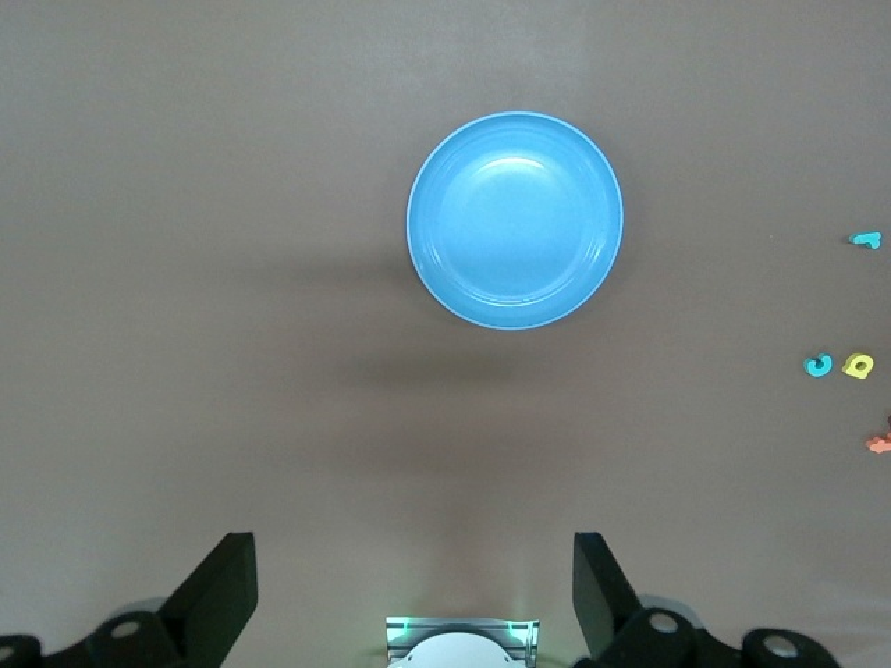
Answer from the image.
The TCP reaches the blue plate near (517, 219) after a tool-frame translation of 7.3 cm to the right, 14.5 cm up and 35.7 cm forward.
